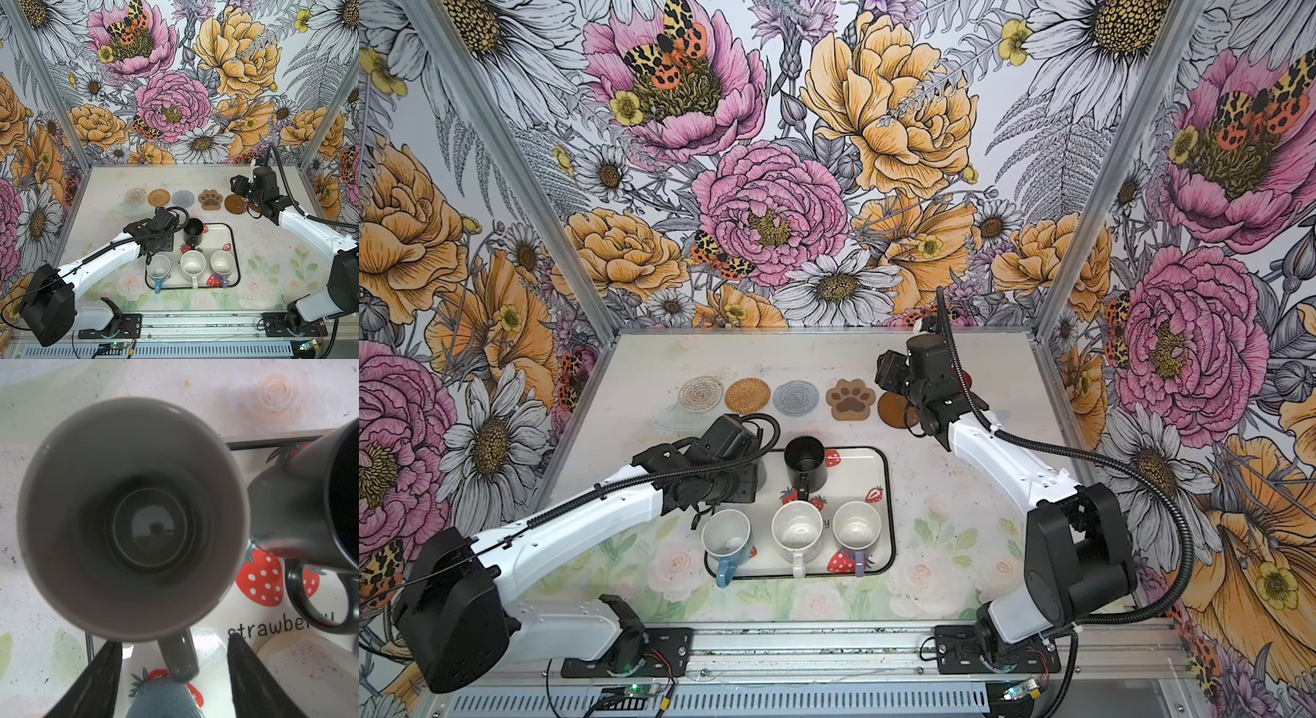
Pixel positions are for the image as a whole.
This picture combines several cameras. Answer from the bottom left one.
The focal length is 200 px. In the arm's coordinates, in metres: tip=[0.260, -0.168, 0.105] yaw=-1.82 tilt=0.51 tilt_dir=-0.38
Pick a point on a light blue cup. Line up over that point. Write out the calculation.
Light blue cup: at (163, 700)
Where the gripper would land: (174, 648)
Offset right in the picture: about -0.003 m
Offset up in the picture: about -0.064 m
Picture right, in the arm's axes = (cos(yaw), sin(yaw)) = (cos(-1.82), sin(-1.82)) = (-0.247, -0.969)
Picture up, in the arm's axes = (-sin(yaw), cos(yaw)) = (0.969, -0.247)
Move = offset right * picture right + offset up * picture up = -0.003 * (-0.247, -0.969) + (-0.064) * (0.969, -0.247) = (-0.061, 0.019) m
Goal = tip + move = (0.260, -0.168) + (-0.061, 0.019) = (0.199, -0.149) m
Length of the move = sqrt((-0.061)^2 + 0.019^2) = 0.064 m
Lined up to begin with (within 0.02 m)? 0.064 >= 0.02, so no
